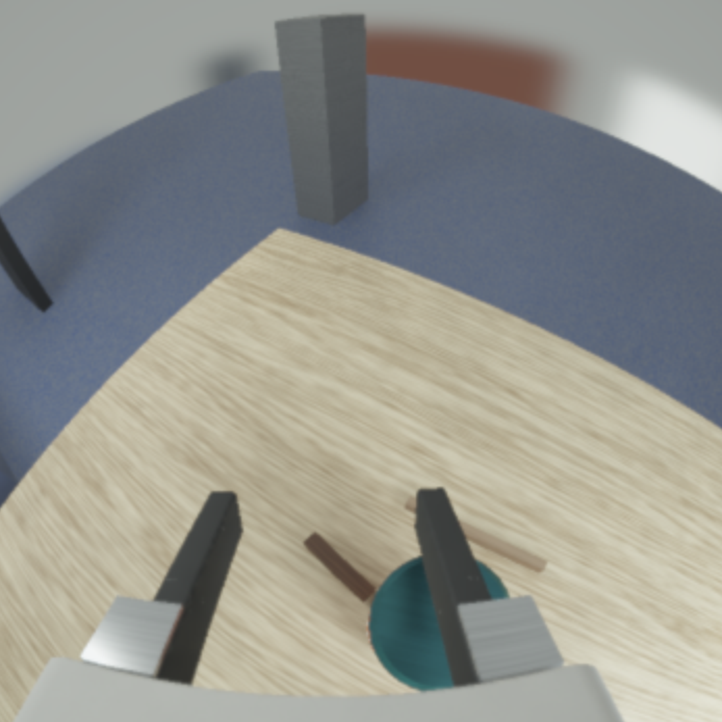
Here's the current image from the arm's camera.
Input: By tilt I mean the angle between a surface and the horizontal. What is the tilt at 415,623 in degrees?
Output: 0 deg
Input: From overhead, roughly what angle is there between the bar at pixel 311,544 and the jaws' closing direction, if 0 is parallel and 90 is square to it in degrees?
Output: 46 deg
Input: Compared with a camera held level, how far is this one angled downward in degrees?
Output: 51 deg
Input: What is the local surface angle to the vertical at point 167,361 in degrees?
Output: 90 deg
